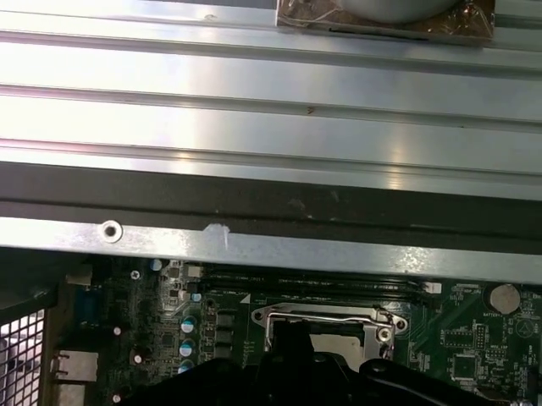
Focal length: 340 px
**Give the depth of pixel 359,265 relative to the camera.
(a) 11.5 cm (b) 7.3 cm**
(b) 7.3 cm

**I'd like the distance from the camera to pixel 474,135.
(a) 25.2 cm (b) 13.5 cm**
(a) 25.2 cm

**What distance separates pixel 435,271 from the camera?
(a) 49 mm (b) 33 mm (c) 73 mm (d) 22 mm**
(c) 73 mm

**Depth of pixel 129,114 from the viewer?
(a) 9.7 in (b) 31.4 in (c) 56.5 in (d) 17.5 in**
(a) 9.7 in

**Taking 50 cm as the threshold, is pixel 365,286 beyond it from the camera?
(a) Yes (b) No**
(b) No

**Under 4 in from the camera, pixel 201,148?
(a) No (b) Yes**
(a) No

